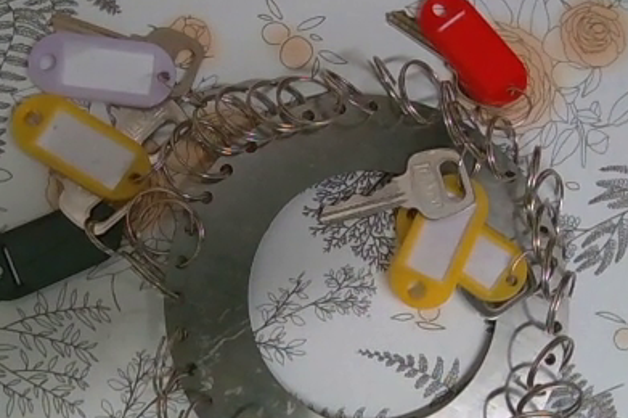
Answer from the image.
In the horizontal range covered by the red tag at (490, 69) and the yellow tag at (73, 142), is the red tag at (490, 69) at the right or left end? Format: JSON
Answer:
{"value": "right"}
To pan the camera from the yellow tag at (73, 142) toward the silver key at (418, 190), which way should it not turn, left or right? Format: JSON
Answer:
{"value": "left"}
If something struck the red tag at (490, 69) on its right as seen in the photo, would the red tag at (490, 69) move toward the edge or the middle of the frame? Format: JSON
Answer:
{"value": "the middle"}
